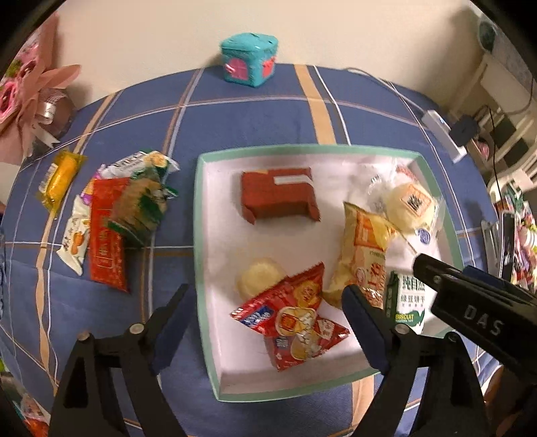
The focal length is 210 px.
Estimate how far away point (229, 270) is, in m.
0.184
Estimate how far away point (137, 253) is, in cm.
18.7
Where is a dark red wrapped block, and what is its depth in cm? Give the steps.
Position in the image: (279, 195)
Endpoints: (240, 197), (315, 194)
Size in the image = sqrt((315 - 240)^2 + (197 - 194)^2) = 75 px
True size: about 7.0 cm
Distance from the camera = focal length * true size / size in the image = 210 * 7.0 / 75 = 19.6 cm
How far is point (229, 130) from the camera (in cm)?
24.2
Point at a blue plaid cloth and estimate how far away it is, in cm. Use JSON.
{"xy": [255, 118], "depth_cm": 25.2}
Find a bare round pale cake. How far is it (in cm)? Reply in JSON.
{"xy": [260, 277], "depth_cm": 14.8}
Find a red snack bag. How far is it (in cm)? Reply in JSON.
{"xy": [292, 319], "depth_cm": 13.1}
